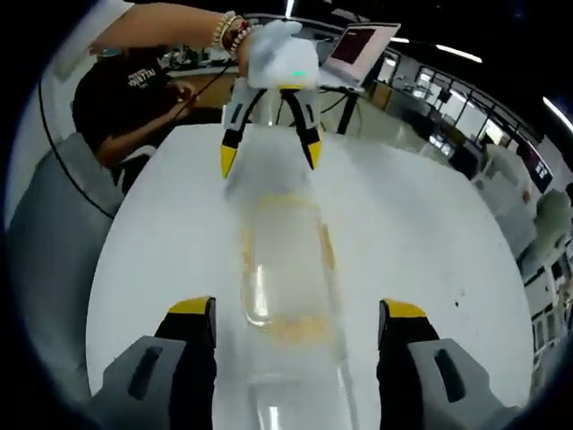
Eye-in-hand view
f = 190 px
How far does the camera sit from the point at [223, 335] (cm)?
16.4
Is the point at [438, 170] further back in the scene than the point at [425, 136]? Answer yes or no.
no
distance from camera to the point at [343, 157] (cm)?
42.4
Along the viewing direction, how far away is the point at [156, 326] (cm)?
14.7
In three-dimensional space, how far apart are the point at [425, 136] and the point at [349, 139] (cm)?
463.6
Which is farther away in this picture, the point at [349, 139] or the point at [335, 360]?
point at [349, 139]
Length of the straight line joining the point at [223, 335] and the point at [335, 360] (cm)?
12.5
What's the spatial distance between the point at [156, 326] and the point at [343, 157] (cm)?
47.4
